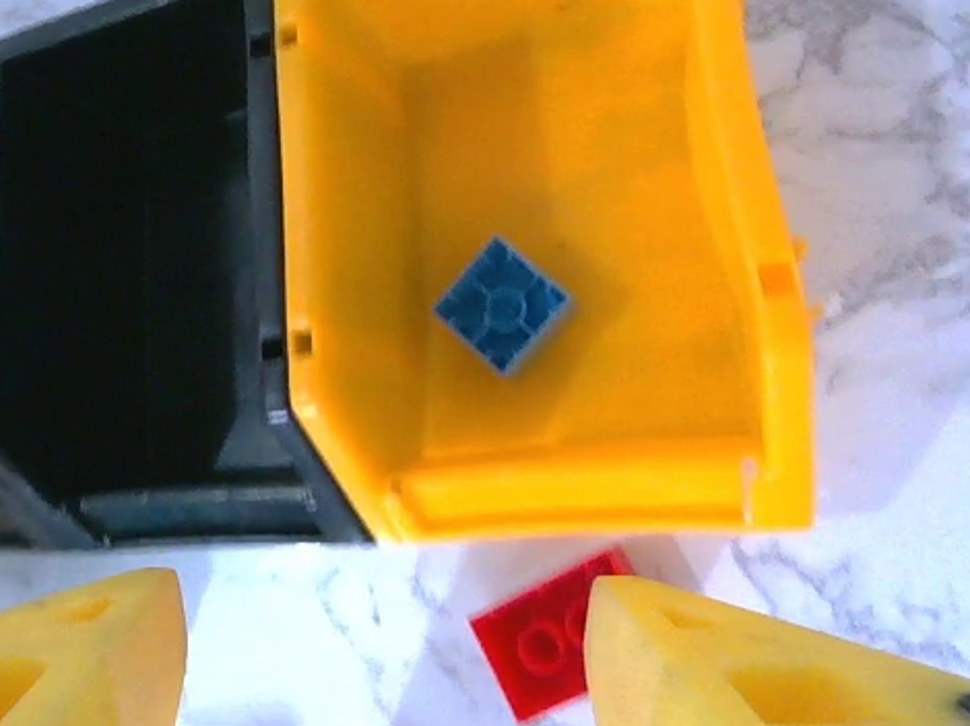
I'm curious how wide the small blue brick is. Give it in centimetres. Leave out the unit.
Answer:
3.1
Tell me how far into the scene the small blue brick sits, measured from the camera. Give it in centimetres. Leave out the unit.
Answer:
25.3
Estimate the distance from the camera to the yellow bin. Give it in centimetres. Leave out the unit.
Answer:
28.4
